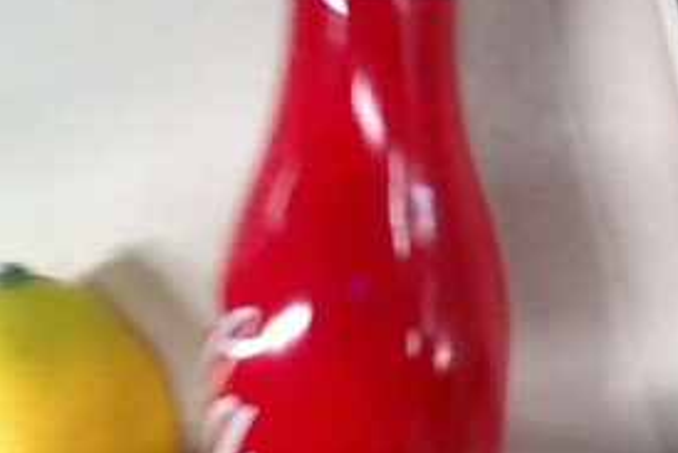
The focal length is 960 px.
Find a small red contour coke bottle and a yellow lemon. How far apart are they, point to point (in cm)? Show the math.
Small red contour coke bottle: at (360, 407), depth: about 14.4 cm
Yellow lemon: at (23, 436), depth: about 17.0 cm
Offset across the image: about 6.5 cm
Depth offset = 17.0 - 14.4 = 2.6 cm
Distance = sqrt(offset across the image^2 + depth offset^2) = sqrt(6.5^2 + 2.6^2) = 7.0 cm
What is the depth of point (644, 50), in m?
0.168
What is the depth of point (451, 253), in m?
0.149
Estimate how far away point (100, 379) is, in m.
0.183
